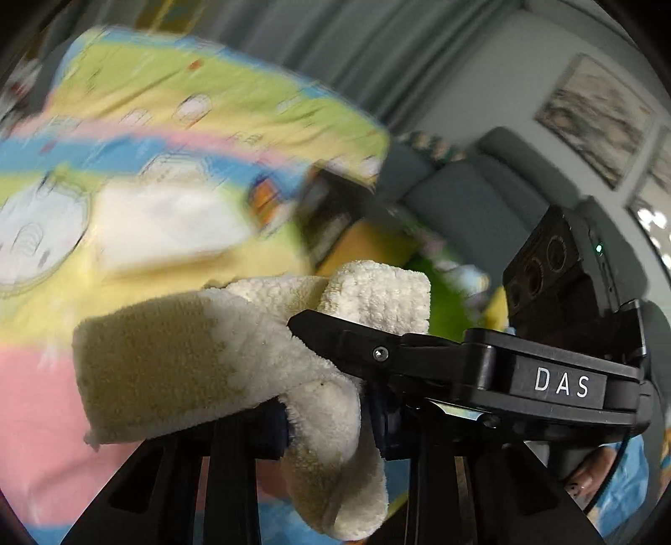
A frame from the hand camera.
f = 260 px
Q1. Tell me how far into the scene the grey-blue sofa at 470,201 sits, measured from the camera.
A1. 83.9 centimetres from the camera.

Q2. is pixel 538,258 nearer to camera compared to pixel 474,309
A2. Yes.

Q3. please estimate depth for pixel 230,458
A3. Looks like 5.2 centimetres.

Q4. What's the range from the camera to pixel 317,430?
A4. 7.3 centimetres.

